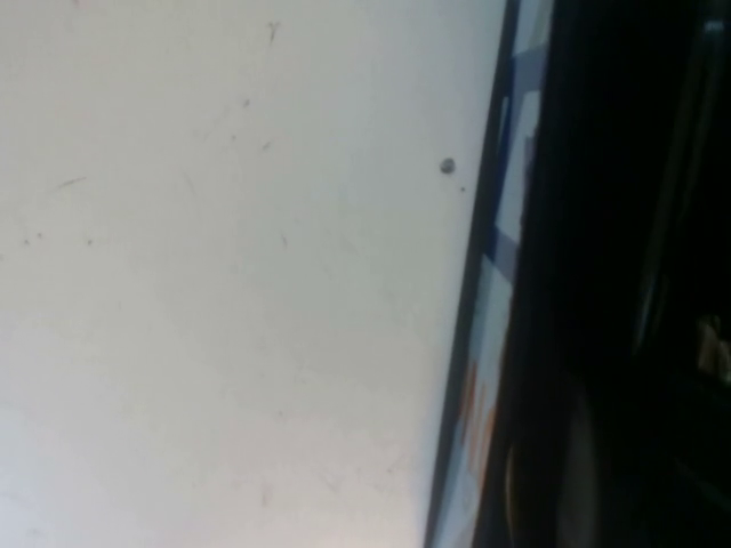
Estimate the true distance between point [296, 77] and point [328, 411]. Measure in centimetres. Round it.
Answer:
Around 8 cm.
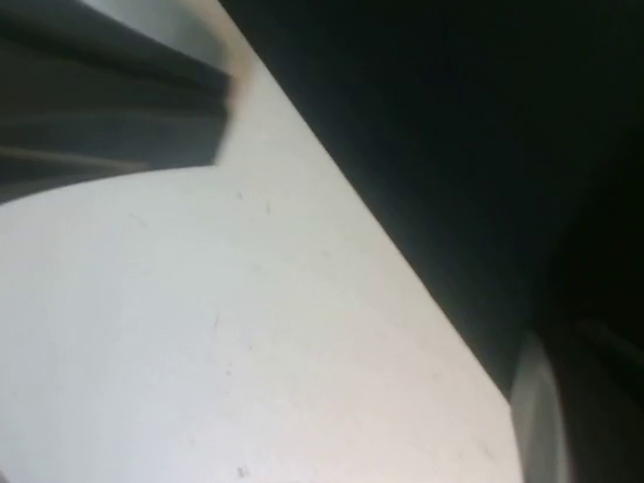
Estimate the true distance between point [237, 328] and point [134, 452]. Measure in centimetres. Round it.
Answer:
Around 8 cm.
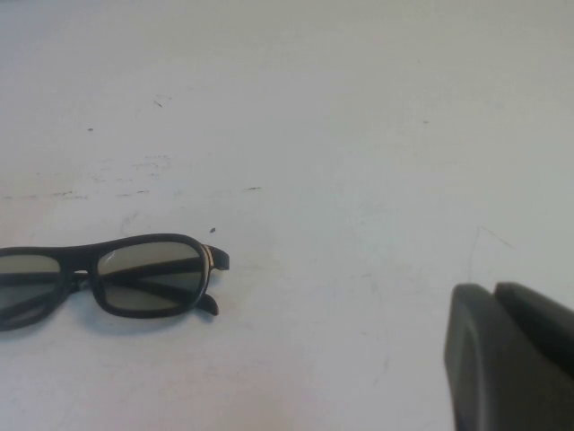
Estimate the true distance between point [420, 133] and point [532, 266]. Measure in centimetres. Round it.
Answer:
Around 15 cm.
